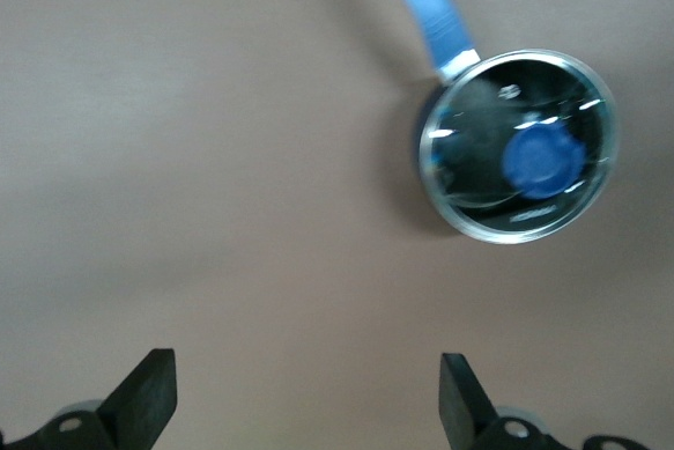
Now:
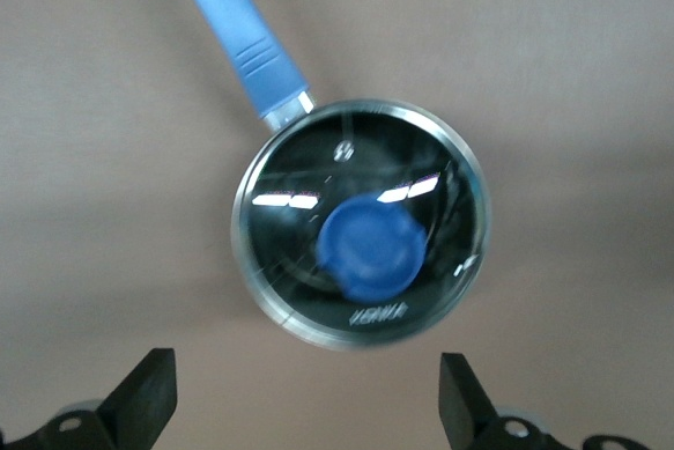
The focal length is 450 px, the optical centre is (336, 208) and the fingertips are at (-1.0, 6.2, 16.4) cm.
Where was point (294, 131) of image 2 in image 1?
[467, 79]
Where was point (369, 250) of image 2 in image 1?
[540, 162]
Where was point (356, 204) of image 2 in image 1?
[531, 128]
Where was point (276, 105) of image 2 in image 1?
[452, 61]
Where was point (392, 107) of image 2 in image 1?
[542, 54]
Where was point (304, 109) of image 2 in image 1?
[473, 62]
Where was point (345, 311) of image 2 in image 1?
[504, 217]
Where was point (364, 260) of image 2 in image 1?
[537, 170]
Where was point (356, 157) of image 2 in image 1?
[519, 95]
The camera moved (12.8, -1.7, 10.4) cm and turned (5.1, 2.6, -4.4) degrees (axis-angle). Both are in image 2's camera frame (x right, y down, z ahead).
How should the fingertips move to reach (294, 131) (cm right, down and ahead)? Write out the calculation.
In image 1: (467, 79)
Lens distortion: small
With the camera's turn undone = (467, 79) rotated by (-5.1, -2.6, 4.4) degrees = (450, 132)
Shift in x = 450 - 294 = 156 px
Pixels from centre = 450 - 336 = 114 px
Depth = (focal length * move right - pixels from centre * move ahead) / shift = (450 * 12.8 - 114 * 10.4) / 156 = (5760 - 1185.6) / 156 = 4574.4 / 156 = 29.3 cm
Right of the camera = (x - centre x) * depth / focal length = (294 - 336) * 29.3 / 450 = -2.7 cm
Down from the camera = (y - centre y) * depth / focal length = (131 - 208) * 29.3 / 450 = -5.0 cm
Offset = (right, down, depth) - fingertips = (-2.7, -5.0, 29.3) - (-1.0, 6.2, 16.4) = (-1.7, -11.2, 12.9) cm
Between the fingers? no
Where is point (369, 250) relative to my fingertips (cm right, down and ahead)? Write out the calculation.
In image 1: (540, 162)
Lens distortion: small
With the camera's turn undone = (540, 162) rotated by (-5.1, -2.6, 4.4) degrees = (517, 217)
Shift in x = 517 - 369 = 148 px
Pixels from centre = 517 - 336 = 181 px
Depth = (focal length * move right - pixels from centre * move ahead) / shift = (450 * 12.8 - 181 * 10.4) / 148 = (5760 - 1882.4) / 148 = 3877.6 / 148 = 26.2 cm
Right of the camera = (x - centre x) * depth / focal length = (369 - 336) * 26.2 / 450 = 1.9 cm
Down from the camera = (y - centre y) * depth / focal length = (250 - 208) * 26.2 / 450 = 2.4 cm
Offset = (right, down, depth) - fingertips = (1.9, 2.4, 26.2) - (-1.0, 6.2, 16.4) = (2.9, -3.8, 9.8) cm
Between the fingers? no
